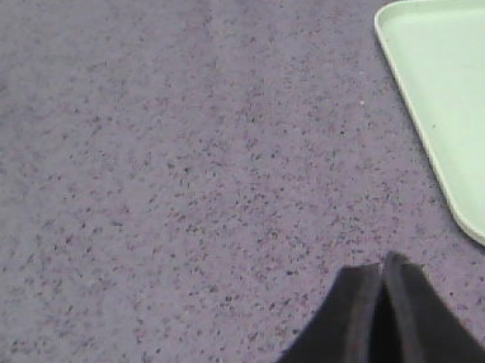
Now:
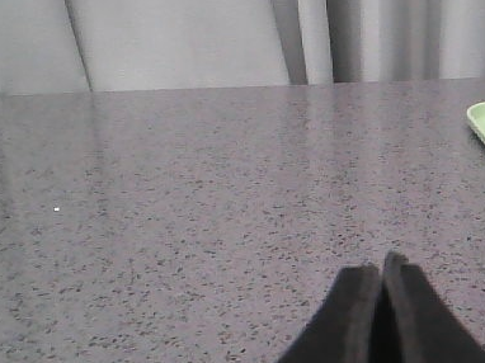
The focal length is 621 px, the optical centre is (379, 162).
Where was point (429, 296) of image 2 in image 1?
on the gripper
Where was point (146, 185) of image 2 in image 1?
[41, 126]
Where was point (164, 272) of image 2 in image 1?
[74, 252]
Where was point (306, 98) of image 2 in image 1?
out of view
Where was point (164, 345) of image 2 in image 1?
[84, 346]
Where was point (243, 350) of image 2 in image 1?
[159, 349]
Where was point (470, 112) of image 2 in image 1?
[378, 18]
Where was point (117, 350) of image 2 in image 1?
[41, 354]
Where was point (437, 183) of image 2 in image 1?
[341, 119]
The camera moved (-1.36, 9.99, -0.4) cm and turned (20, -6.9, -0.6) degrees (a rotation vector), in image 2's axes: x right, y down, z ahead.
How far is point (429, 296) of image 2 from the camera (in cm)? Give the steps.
In image 1: it moves with the camera, so can't triangulate
Depth by eye: about 10.4 cm
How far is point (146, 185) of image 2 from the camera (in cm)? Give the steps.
In image 1: (41, 126)
Lens distortion: small
With the camera's turn undone = (41, 126) rotated by (-20, 6.9, 0.6) degrees = (121, 341)
Parallax in y = 341 - 185 = 156 px
Pixels from centre = 341 - 162 = 179 px
Depth = (focal length * move down - pixels from centre * move ahead) / parallax = (621 * 9.99 - 179 * (-0.4)) / 156 = (6203.79 - (-71.6)) / 156 = 6275.39 / 156 = 40.2 cm
